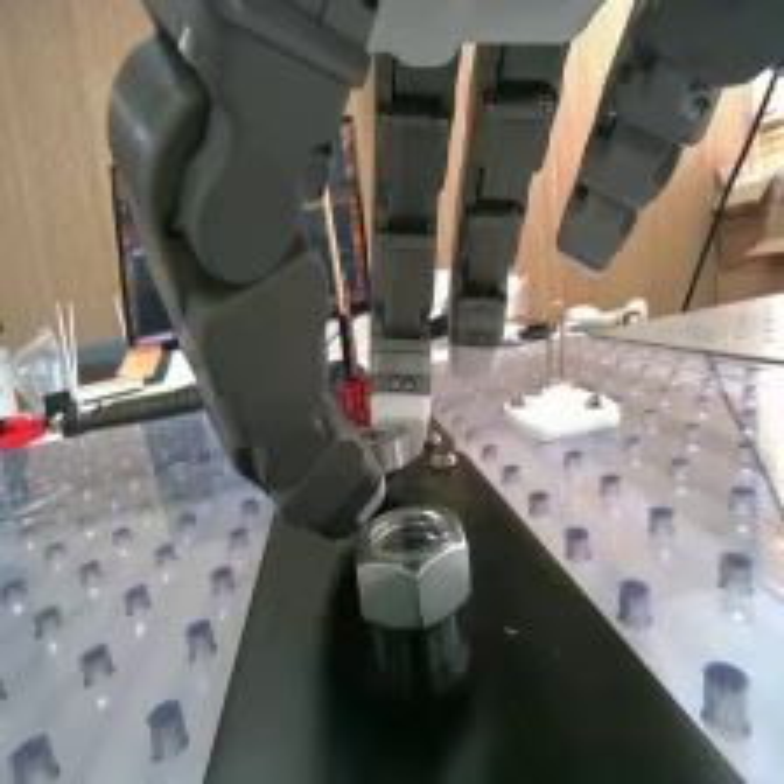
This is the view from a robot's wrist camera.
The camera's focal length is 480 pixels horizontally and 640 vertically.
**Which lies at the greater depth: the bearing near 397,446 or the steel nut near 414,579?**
the bearing

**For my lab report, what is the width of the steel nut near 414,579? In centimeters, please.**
1.8 cm

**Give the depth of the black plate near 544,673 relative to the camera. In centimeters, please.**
7.8 cm

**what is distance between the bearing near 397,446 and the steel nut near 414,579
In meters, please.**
0.072 m

